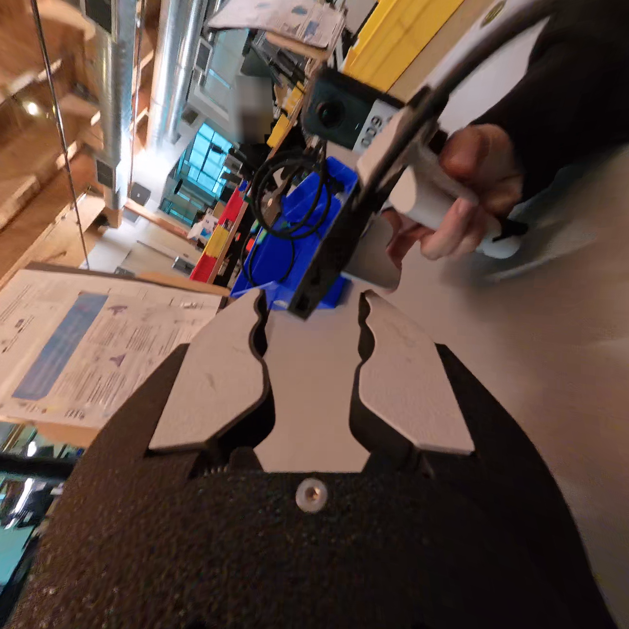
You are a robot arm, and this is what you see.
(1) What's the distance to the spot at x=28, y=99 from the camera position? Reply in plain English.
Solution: 330.8 cm, roughly.
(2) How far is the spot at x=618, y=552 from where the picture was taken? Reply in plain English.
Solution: Its depth is about 11.4 cm.
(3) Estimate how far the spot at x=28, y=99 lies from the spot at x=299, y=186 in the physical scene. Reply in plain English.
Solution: The distance is about 517.7 cm.
